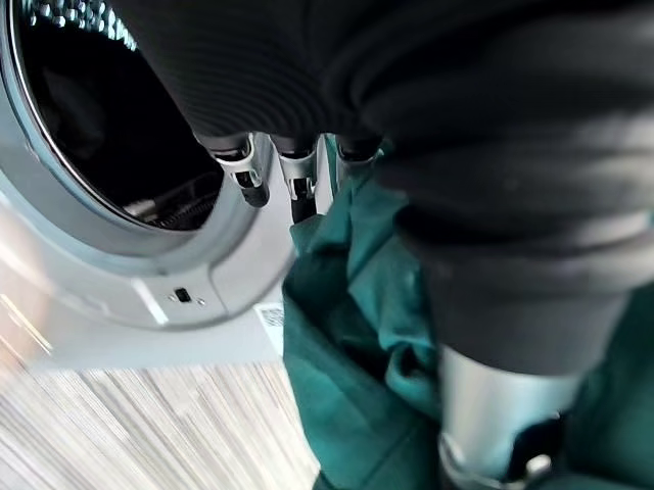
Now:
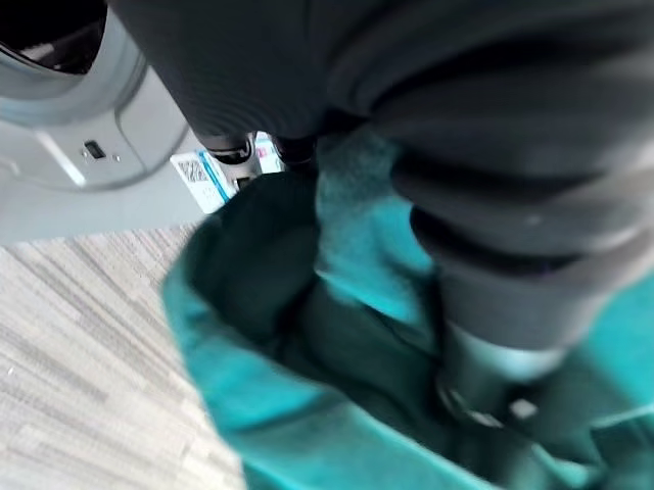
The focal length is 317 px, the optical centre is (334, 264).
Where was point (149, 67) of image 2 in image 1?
[249, 232]
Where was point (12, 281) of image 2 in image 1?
[72, 399]
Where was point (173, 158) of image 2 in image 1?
[256, 306]
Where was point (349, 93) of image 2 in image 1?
on the gripper
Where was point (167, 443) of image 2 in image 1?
out of view
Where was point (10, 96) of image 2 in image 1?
[116, 250]
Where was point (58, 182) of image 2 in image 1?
[142, 321]
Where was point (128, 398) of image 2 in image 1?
out of view
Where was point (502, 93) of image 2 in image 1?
on the gripper
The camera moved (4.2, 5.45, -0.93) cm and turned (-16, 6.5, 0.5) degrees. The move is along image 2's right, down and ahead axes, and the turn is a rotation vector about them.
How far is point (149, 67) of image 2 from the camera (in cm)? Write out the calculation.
In image 1: (249, 232)
Lens distortion: small
Corrected for the turn = (249, 232) rotated by (16, -6.5, -0.5) degrees = (200, 135)
Parallax in y = 135 − 67 = 68 px
Pixels from centre = 135 − 264 = -129 px
Depth = (focal length × move down − pixels from centre × move ahead) ÷ parallax = (317 × 5.45 − (-129) × (-0.93)) ÷ 68 = (1727.65 − 119.97) ÷ 68 = 1607.68 ÷ 68 = 23.6 cm
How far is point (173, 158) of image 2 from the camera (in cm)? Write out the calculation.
In image 1: (256, 306)
Lens distortion: small
Corrected for the turn = (256, 306) rotated by (16, -6.5, -0.5) degrees = (216, 218)
Parallax in y = 218 − 158 = 60 px
Pixels from centre = 218 − 264 = -46 px
Depth = (focal length × move down − pixels from centre × move ahead) ÷ parallax = (317 × 5.45 − (-46) × (-0.93)) ÷ 60 = (1727.65 − 42.78) ÷ 60 = 1684.87 ÷ 60 = 28.1 cm
